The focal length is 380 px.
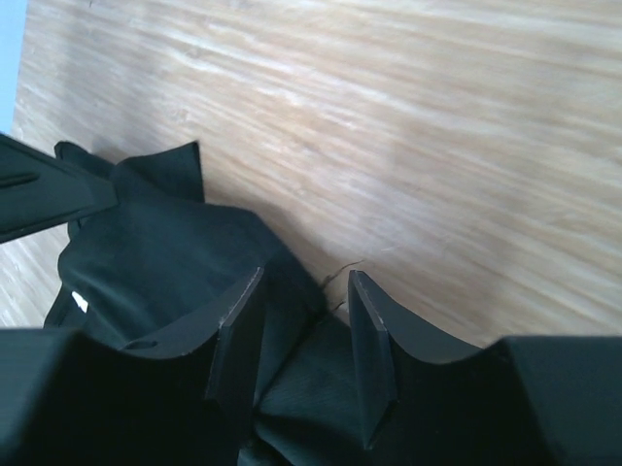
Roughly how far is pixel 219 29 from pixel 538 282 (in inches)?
7.00

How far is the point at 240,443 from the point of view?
0.322 feet

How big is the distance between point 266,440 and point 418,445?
0.374ft

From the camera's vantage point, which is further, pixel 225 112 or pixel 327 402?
pixel 225 112

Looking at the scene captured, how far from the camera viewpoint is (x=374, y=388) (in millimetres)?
86

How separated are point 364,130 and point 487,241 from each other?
0.06 meters

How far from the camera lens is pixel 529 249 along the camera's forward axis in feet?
0.38

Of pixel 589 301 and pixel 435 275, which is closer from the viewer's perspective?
pixel 589 301

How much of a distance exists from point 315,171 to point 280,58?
5.3cm

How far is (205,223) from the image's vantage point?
178 mm

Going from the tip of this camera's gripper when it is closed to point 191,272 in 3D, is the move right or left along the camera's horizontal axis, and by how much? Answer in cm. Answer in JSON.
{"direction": "left", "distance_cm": 5.6}

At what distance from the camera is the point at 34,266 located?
0.33 meters

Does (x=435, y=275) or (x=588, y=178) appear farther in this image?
(x=435, y=275)

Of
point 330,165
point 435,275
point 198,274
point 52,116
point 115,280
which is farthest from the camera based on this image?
point 52,116

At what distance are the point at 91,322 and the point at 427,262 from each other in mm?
236

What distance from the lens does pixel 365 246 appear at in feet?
0.48

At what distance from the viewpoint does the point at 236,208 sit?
0.569 ft

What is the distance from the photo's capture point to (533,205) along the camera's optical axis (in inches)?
4.50

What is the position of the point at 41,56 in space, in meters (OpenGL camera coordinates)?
(-0.217, 0.141, -0.301)

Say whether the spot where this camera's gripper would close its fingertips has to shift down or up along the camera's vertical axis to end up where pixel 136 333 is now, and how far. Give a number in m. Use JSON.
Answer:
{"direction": "down", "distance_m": 0.038}

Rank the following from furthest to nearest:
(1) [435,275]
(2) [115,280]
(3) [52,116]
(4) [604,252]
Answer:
(3) [52,116] > (2) [115,280] > (1) [435,275] > (4) [604,252]

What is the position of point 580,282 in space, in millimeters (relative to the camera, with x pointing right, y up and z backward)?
(77, -14, -108)

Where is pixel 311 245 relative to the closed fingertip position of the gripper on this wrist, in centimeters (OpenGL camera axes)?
(0.2, 1.3, -1.2)

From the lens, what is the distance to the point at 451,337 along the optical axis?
0.08 metres

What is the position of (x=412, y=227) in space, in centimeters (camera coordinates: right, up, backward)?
(3.6, 0.2, -13.6)

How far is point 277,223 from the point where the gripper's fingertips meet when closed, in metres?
0.03

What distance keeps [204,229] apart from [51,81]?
22.4 centimetres
